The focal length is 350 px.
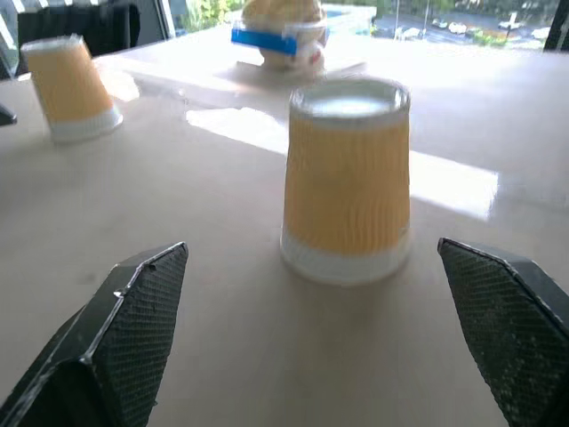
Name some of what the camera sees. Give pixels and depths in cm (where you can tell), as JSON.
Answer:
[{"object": "clear container", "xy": [299, 40]}, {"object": "table", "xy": [221, 356]}, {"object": "upside-down paper cup", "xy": [348, 177], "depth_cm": 15.7}]

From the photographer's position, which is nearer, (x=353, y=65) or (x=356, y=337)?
(x=356, y=337)

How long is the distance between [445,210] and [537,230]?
0.153 ft

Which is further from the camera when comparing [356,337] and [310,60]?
[310,60]

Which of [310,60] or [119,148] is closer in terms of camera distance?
[119,148]

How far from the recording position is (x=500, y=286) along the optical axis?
0.244ft

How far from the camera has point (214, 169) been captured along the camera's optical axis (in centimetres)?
27.8

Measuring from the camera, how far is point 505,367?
7.2 cm

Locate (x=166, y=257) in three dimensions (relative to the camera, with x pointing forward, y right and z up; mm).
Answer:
(87, -28, -11)

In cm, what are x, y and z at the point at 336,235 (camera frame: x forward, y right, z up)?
(17.5, 2.8, -1.1)

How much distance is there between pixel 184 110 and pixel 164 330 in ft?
1.154

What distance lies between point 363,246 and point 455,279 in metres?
0.082

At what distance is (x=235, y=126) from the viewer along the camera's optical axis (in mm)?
341

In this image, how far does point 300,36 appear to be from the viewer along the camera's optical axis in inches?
17.89

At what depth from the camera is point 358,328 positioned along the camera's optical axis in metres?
0.152

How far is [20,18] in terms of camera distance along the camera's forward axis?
38.52 inches

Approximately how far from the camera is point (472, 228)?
192 millimetres

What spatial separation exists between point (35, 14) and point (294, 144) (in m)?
1.177
